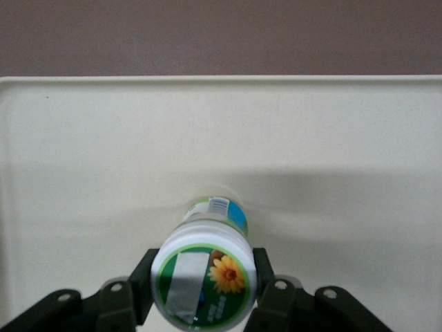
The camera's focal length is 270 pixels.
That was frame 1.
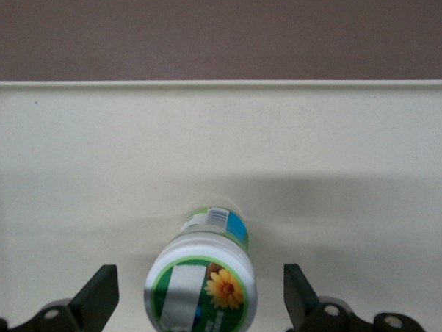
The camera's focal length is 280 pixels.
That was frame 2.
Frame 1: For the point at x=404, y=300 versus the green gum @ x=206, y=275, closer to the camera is the green gum @ x=206, y=275.
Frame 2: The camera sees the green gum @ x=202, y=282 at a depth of 130 mm.
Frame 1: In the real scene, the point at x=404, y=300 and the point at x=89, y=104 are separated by 296 mm, point to point.
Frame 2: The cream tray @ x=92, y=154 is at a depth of 213 mm.
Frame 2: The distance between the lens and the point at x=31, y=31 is 209 mm.
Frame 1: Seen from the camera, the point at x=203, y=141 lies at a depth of 207 mm.
